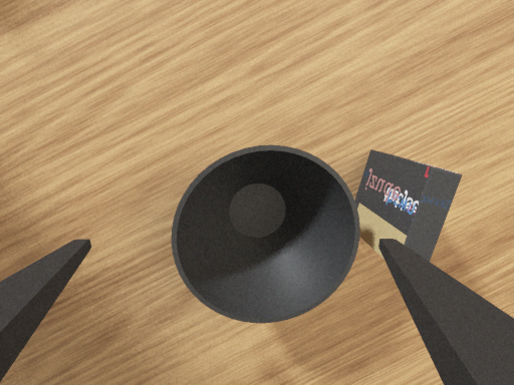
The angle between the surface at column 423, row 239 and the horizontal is 0 degrees.
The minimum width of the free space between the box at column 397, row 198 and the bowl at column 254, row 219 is 1.3 cm.
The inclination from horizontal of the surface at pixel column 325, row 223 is 61 degrees.
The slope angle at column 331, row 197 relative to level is 64 degrees.
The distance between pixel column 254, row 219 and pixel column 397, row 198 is 7.6 cm.
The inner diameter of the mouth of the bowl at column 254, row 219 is 8.0 cm.
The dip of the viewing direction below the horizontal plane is 74 degrees.
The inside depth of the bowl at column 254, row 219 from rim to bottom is 4.3 cm.
